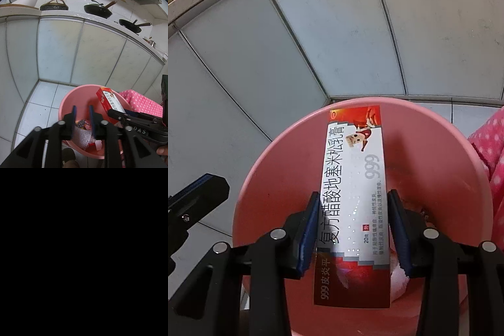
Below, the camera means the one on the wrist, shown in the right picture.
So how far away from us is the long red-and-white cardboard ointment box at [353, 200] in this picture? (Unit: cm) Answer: 10.7cm
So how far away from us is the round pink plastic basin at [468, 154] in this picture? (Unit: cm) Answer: 12.7cm
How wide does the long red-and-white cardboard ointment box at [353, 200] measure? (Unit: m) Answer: 0.035m
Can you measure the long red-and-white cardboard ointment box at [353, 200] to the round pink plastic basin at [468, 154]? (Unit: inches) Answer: 3.4in
